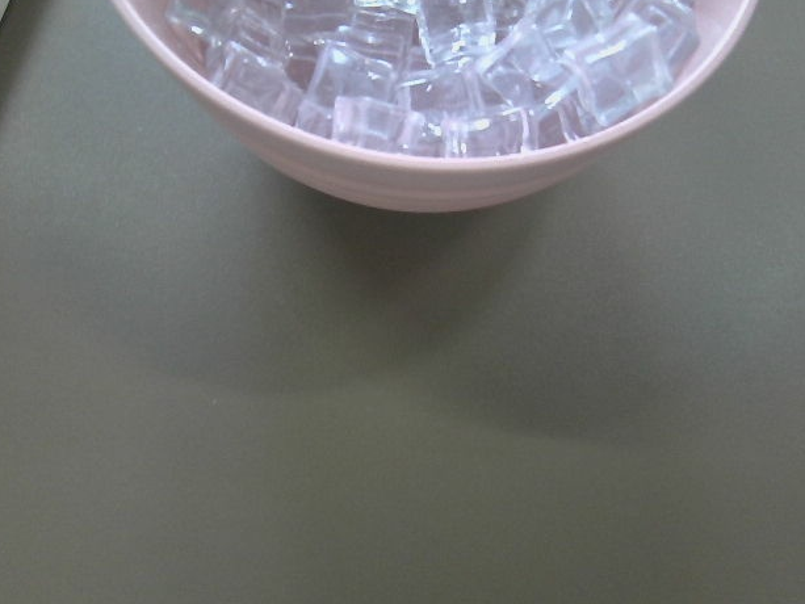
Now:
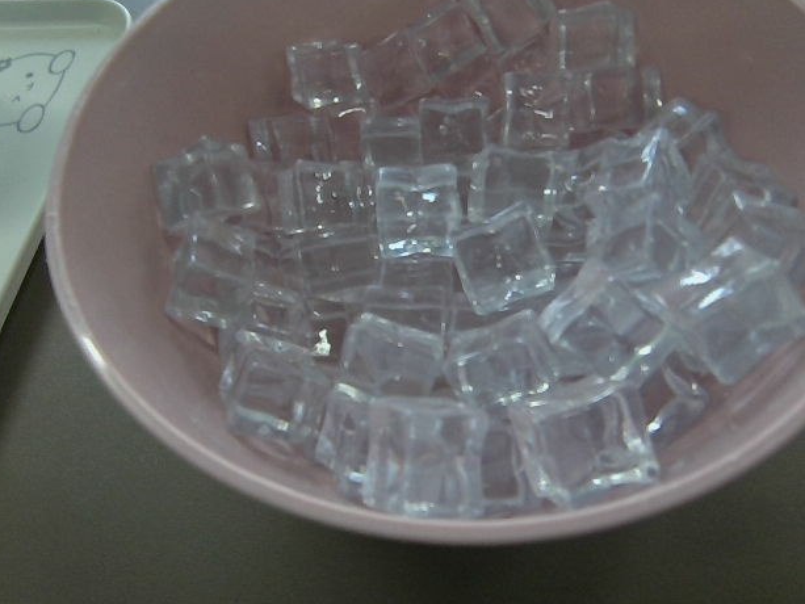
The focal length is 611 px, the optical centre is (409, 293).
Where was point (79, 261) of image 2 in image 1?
out of view
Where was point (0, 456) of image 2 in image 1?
[5, 123]
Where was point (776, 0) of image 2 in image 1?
out of view
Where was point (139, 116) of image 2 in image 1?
out of view
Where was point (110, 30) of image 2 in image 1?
out of view
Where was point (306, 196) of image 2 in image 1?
out of view
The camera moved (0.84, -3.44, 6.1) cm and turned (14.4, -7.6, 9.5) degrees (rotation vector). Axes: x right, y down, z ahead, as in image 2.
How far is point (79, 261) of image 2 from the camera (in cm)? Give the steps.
Match in image 1: out of view, so can't triangulate
Estimated depth ≈ 14.2 cm
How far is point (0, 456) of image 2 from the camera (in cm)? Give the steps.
Match in image 1: (5, 123)
Lens distortion: small
With the camera's turn undone = (5, 123) rotated by (-14.4, 7.6, -9.5) degrees = (112, 342)
Parallax in y = 342 - 456 = -114 px
Pixels from centre = 342 - 293 = 49 px
Depth = (focal length * move down - pixels from centre * move ahead) / parallax = (611 * (-3.44) - 49 * 6.1) / (-114) = (-2101.84 - 298.9) / (-114) = -2400.74 / (-114) = 21.1 cm
